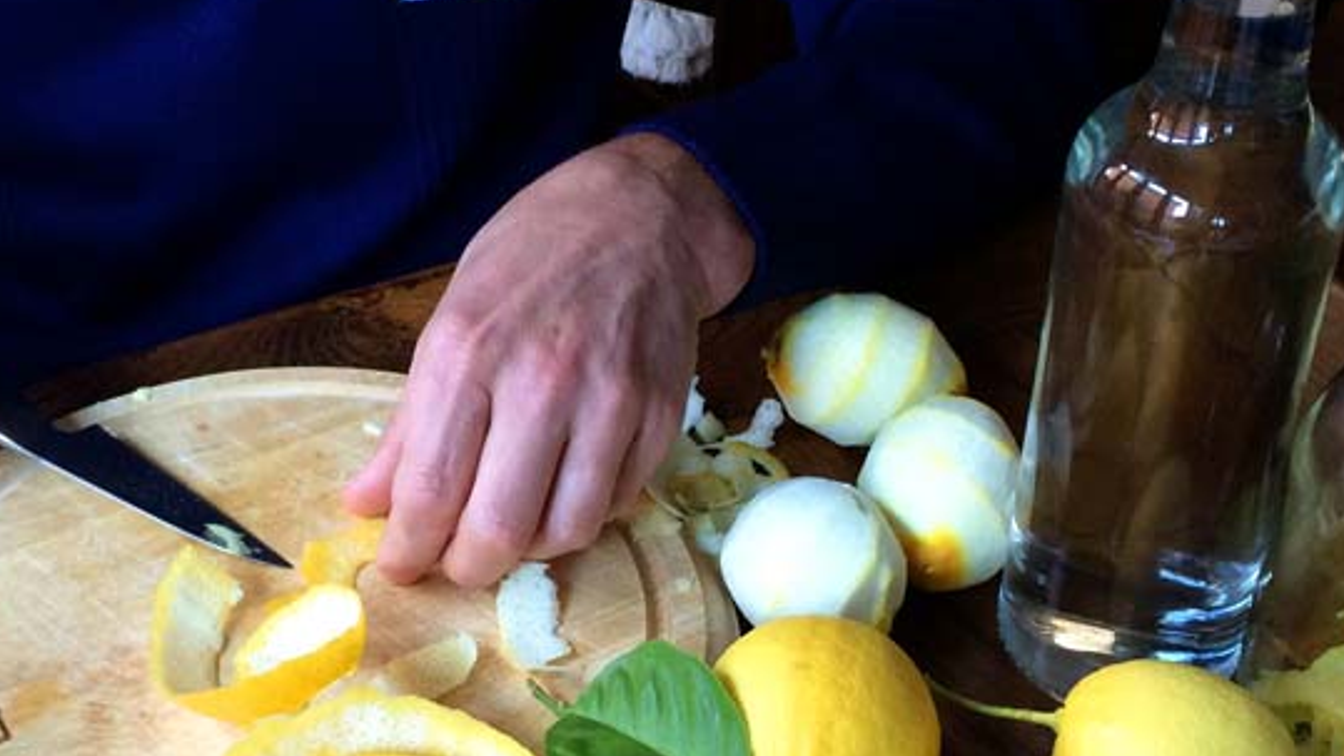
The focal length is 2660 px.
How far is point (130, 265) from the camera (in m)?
1.112
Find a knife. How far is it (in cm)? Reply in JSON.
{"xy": [123, 477], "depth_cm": 88.6}
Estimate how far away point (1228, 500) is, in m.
0.777
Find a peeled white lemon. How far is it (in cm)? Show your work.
Pixel: (859, 365)
Edges: (769, 373), (956, 355)
Size in pixels = √((956 - 769)² + (373 - 355)²) = 188 px
True size ≈ 6.3 cm
Depth = focal length · true size / size in pixels = 2660 · 6.3 / 188 = 89.1 cm
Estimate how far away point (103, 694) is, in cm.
81.6
